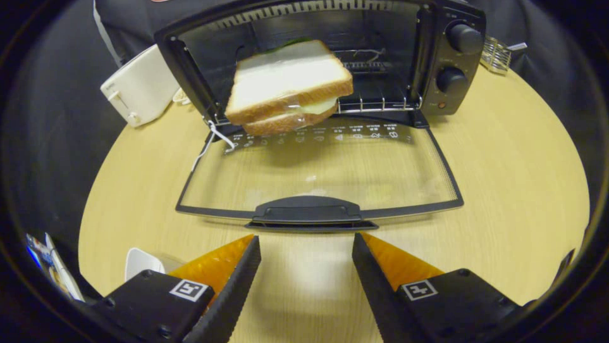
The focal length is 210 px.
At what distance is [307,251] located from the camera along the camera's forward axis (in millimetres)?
172

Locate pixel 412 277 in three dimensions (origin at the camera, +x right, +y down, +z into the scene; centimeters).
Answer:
(5.4, 6.2, 8.1)

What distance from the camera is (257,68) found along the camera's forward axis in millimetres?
180

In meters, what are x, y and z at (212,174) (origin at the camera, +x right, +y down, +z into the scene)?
(-0.115, 0.006, 0.242)

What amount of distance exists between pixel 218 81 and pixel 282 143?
5.10 inches

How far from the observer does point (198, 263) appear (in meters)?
0.100

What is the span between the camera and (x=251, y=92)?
16.1 cm

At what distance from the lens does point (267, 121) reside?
0.162 metres

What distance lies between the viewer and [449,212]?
0.164m

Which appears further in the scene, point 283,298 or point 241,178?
point 241,178

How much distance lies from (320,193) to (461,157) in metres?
0.178

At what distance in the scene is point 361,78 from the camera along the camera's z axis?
26.9 centimetres

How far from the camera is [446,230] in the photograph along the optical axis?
6.08 inches

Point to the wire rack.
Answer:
[379,105]

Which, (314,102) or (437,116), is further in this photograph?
(437,116)

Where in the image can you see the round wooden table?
(505, 169)

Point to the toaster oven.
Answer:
(387, 25)

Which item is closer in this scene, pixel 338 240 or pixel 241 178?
pixel 338 240

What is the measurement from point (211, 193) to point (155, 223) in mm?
104

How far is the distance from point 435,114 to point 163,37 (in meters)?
0.328
